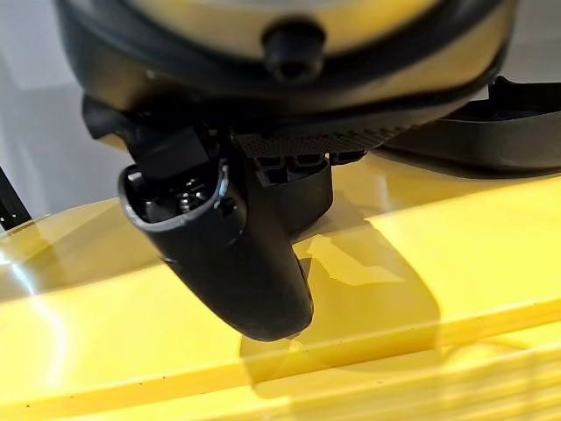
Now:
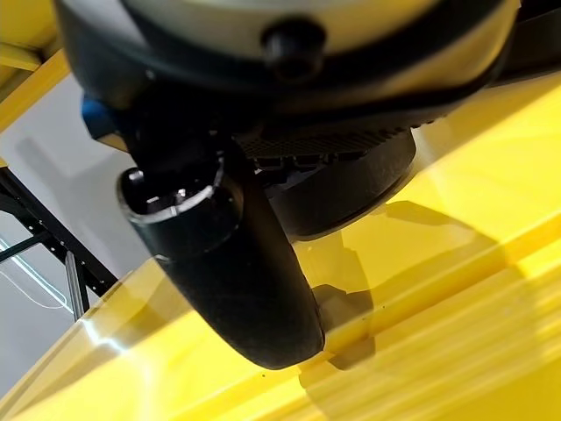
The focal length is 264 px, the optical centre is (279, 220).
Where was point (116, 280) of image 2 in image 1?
[29, 218]
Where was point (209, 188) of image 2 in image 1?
moved
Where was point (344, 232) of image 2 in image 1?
hidden
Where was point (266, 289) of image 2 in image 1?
on the gripper
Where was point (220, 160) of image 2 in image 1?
on the gripper
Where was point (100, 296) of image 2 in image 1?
[6, 229]
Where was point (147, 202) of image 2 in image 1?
on the gripper
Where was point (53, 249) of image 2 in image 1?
out of view
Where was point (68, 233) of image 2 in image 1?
out of view
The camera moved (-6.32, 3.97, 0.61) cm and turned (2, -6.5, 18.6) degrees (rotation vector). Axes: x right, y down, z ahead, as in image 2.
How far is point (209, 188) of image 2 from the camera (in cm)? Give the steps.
Same point in image 1: it moved, so can't triangulate
Depth by eye ≈ 5.3 cm
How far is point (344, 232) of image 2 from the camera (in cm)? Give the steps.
Same point in image 1: hidden, so can't triangulate
Depth by eye ≈ 14.7 cm
